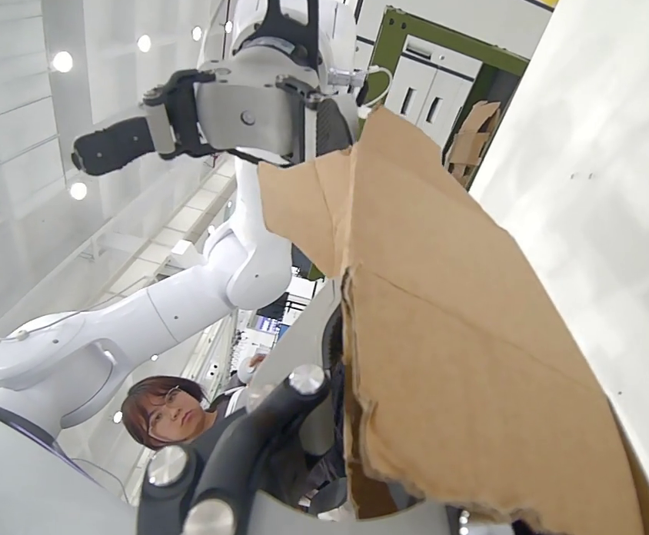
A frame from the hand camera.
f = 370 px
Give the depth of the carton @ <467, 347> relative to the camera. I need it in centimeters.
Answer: 7.4
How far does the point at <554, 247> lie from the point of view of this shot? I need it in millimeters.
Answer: 297
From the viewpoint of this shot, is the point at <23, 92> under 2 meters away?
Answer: No
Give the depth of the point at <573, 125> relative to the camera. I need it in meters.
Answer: 0.305
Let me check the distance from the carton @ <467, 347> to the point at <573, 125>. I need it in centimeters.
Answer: 33.6
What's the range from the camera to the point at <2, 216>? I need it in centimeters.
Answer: 424.5
